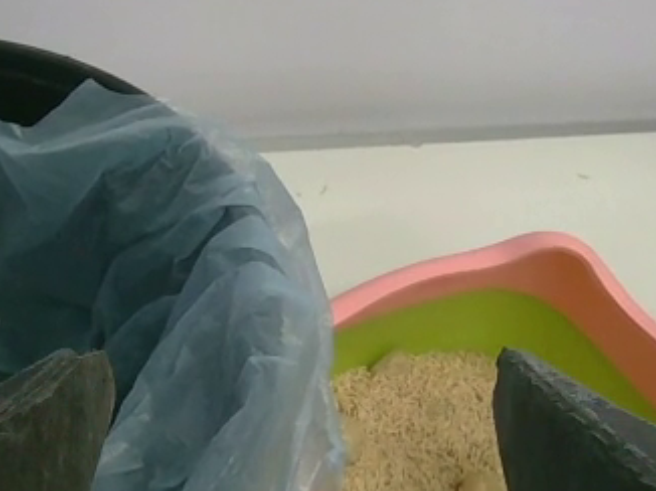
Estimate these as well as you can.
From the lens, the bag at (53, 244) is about 0.310 m away.
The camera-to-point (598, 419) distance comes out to 0.106 m.
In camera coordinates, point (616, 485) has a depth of 0.091 m.
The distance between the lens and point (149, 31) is 0.586 m.
